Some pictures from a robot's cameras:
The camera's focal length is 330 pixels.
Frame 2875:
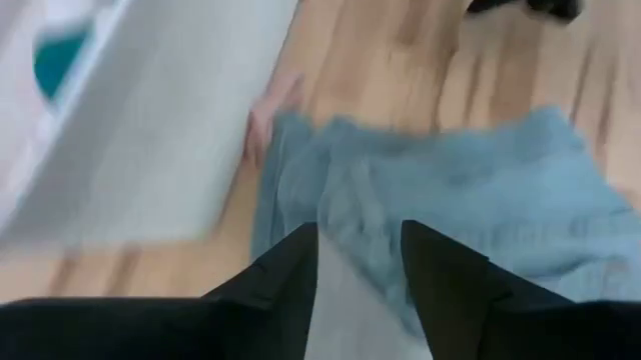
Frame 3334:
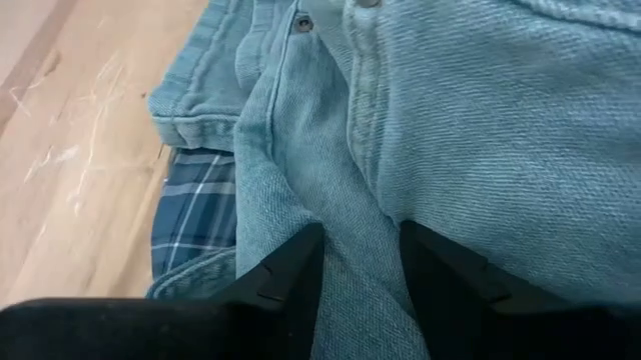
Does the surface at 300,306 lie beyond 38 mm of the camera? yep
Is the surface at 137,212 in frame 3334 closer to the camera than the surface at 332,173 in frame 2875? yep
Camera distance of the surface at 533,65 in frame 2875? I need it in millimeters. approximately 384 mm
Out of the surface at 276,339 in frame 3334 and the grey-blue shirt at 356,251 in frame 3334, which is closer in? the surface at 276,339 in frame 3334
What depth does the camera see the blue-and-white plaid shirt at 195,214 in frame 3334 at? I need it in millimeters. approximately 153 mm
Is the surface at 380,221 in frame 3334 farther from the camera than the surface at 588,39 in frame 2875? nope
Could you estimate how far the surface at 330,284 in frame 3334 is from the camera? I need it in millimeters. approximately 101 mm
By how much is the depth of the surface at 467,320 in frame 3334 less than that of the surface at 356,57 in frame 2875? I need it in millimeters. 310 mm
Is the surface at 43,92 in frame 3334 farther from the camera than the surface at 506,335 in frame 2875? yep
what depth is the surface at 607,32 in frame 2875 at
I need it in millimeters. approximately 403 mm
